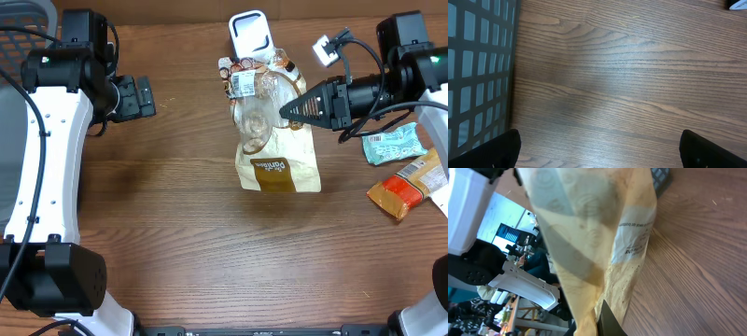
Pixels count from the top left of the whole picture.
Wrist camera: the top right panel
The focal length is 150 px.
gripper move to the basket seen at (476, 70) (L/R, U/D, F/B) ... Left: 14 centimetres, up: 1 centimetre, forward: 9 centimetres.
